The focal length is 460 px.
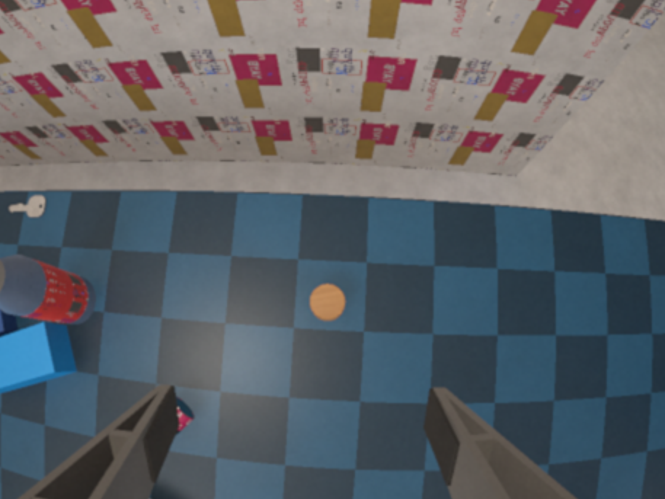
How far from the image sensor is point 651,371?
0.36m

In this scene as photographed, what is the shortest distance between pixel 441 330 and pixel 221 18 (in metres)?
0.55

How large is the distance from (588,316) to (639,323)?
0.206 feet

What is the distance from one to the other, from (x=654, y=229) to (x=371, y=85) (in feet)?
1.82

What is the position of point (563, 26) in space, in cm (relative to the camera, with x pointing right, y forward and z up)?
(35.5, 57.7, 33.5)

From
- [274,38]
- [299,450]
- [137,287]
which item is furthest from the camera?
[274,38]

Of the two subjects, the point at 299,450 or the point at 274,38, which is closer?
the point at 299,450

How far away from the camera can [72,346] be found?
0.36 m

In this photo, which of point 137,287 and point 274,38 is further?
point 274,38

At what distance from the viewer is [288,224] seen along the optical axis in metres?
0.39

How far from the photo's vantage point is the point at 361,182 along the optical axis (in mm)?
1146

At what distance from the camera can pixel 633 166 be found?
1.17 meters

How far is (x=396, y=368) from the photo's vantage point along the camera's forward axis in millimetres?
361

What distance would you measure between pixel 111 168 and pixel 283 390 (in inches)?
41.15

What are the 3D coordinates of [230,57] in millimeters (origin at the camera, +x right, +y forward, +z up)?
(-170, 719, 329)

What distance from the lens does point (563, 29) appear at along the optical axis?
0.58 metres

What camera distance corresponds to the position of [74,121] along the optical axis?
92.1 cm
